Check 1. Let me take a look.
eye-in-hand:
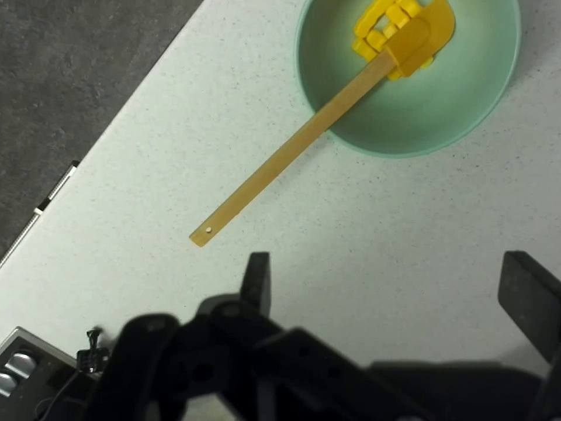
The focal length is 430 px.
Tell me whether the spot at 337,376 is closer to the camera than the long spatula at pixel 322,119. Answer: Yes.
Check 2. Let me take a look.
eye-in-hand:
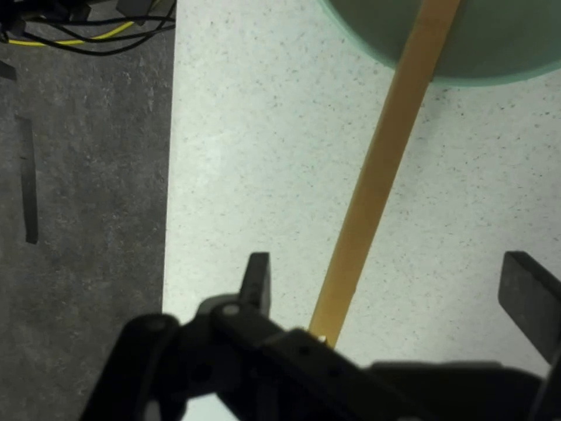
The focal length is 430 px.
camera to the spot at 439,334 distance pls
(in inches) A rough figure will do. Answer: 16
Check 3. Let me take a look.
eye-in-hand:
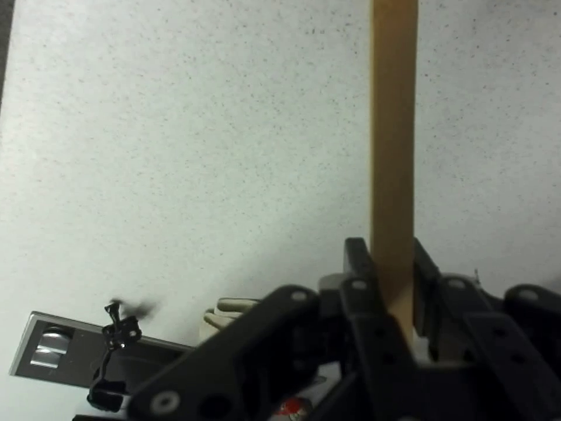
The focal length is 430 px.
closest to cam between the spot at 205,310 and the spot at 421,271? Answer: spot at 421,271
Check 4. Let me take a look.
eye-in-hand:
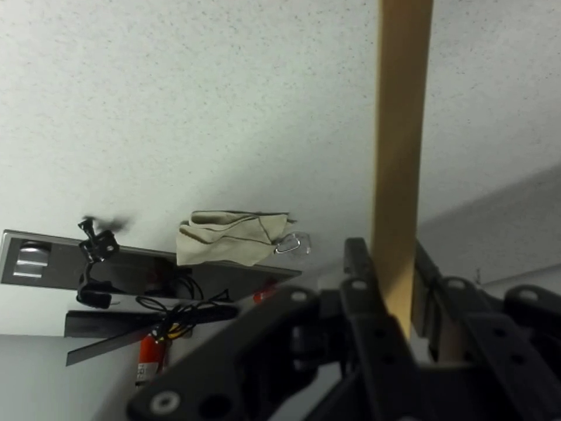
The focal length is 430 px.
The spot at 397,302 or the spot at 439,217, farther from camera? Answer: spot at 439,217
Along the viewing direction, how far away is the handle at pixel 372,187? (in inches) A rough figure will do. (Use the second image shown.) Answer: 7
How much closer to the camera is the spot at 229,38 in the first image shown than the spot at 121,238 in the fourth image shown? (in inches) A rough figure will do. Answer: 9
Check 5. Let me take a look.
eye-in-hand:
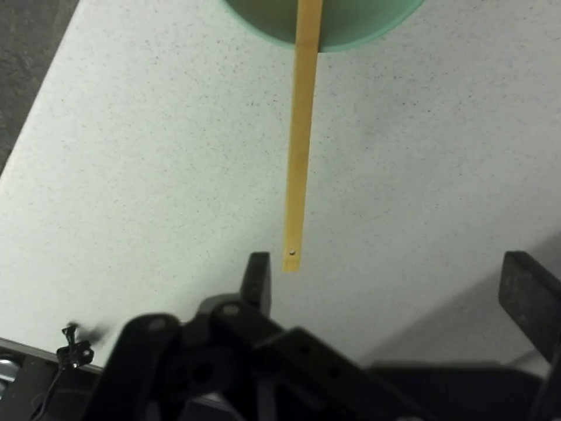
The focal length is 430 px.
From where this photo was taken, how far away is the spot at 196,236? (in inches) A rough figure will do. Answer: 21
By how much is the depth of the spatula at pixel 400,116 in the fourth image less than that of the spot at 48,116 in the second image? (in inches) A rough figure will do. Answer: 47
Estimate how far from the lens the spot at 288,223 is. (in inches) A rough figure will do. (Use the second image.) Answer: 14
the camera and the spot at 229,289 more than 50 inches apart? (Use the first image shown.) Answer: No.
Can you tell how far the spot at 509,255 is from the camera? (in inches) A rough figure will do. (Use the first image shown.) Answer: 6
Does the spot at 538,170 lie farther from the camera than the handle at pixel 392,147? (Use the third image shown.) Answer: Yes.
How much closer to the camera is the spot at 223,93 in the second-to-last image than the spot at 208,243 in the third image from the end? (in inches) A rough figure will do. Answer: 4
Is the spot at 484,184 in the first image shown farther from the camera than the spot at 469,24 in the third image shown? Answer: Yes.
